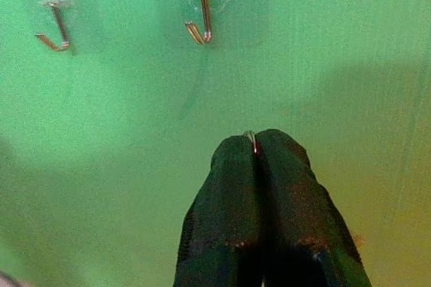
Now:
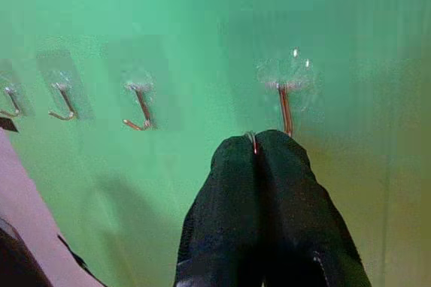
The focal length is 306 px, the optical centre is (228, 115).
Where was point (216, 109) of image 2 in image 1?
[139, 20]
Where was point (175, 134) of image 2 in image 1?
[97, 56]
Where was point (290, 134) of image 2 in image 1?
[210, 38]
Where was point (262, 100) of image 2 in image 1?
[185, 4]
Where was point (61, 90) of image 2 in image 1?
out of view
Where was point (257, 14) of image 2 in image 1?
out of view
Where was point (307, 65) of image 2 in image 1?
out of view
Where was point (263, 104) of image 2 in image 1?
[185, 8]
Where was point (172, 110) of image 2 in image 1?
[94, 29]
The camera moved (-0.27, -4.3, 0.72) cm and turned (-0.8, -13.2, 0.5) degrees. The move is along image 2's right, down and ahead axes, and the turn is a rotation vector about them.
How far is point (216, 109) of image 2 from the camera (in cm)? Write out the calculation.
In image 1: (139, 20)
Lens distortion: small
Corrected for the turn = (139, 20) rotated by (0.8, 13.2, -0.5) degrees = (211, 20)
Parallax in y = 20 - 109 = -89 px
Pixels from centre = 20 - 115 = -95 px
Depth = (focal length * move down - pixels from centre * move ahead) / parallax = (306 * (-4.3) - (-95) * 0.72) / (-89) = (-1315.8 - (-68.4)) / (-89) = -1247.4 / (-89) = 14.0 cm
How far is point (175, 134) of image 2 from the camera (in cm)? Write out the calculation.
In image 1: (97, 56)
Lens distortion: small
Corrected for the turn = (97, 56) rotated by (0.8, 13.2, -0.5) degrees = (173, 56)
Parallax in y = 56 - 134 = -78 px
Pixels from centre = 56 - 115 = -59 px
Depth = (focal length * move down - pixels from centre * move ahead) / parallax = (306 * (-4.3) - (-59) * 0.72) / (-78) = (-1315.8 - (-42.48)) / (-78) = -1273.32 / (-78) = 16.3 cm
